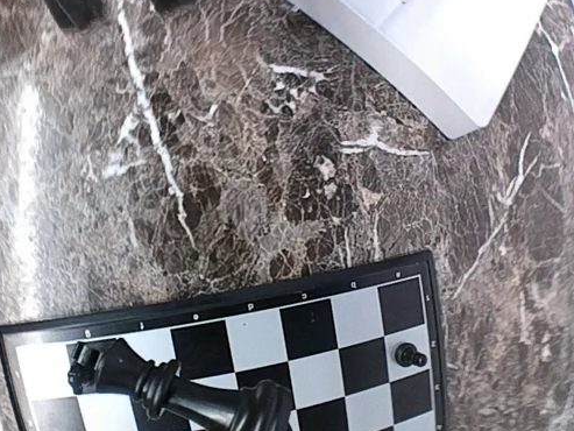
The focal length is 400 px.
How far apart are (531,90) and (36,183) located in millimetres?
417

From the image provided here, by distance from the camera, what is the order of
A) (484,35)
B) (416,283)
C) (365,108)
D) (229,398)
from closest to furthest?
(229,398) < (416,283) < (365,108) < (484,35)

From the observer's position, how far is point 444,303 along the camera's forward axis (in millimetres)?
270

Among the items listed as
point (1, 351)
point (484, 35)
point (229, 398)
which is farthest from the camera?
point (484, 35)

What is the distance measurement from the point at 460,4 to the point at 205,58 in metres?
0.242

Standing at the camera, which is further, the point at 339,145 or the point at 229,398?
the point at 339,145

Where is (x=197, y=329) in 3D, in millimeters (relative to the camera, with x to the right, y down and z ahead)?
(-49, 63, 213)

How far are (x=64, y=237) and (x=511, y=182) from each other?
33.6cm

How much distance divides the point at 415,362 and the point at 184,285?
14.6cm

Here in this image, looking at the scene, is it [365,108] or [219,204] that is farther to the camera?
[365,108]

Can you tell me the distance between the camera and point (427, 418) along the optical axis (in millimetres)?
239

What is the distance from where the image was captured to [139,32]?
9.60 inches

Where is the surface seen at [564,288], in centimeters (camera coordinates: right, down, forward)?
(25.6, 6.3, 30.3)

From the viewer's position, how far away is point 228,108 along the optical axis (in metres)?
0.251

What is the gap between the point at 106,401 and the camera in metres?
0.195

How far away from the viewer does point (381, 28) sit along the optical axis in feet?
0.938

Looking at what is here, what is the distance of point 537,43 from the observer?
1.105ft

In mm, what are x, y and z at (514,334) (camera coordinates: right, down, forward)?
(188, 95, 283)

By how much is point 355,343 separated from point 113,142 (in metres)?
0.195

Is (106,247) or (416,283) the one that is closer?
(106,247)

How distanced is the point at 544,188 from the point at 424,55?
0.519 ft

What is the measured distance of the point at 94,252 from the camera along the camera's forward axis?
0.220m

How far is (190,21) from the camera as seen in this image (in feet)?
0.831
